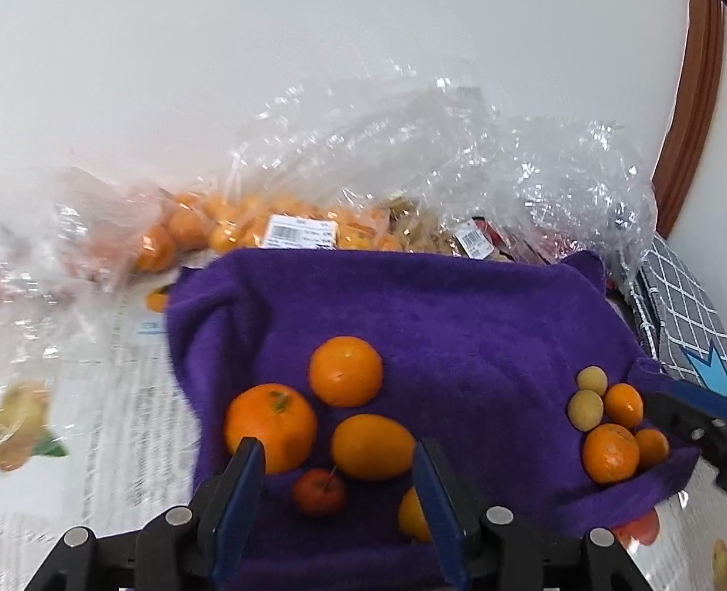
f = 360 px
Tell me the distance from the viewpoint to the spot at (267,95). Use a full sentence. -> The spot at (267,95) lies at roughly 31.5 cm from the camera.
Estimate how far the spot at (98,272) lies from the spot at (583,123) in the physical scene. Use a full sentence. -> The spot at (583,123) and the spot at (98,272) are 41.4 cm apart.
How far into the scene is the spot at (98,272), counting from the camera? Use a full sentence. -> The camera sees the spot at (98,272) at a depth of 20.6 cm.
How far away does the spot at (583,123) sit from the point where this was shot? Tell me briefly. -> The depth of the spot at (583,123) is 25.9 cm.
the depth at the spot at (460,202)? Tell me briefly. -> The depth at the spot at (460,202) is 33.4 cm.
So how far away from us is the spot at (339,156) in this picture? Use a full sentence. -> From the lens, the spot at (339,156) is about 32.5 cm away.
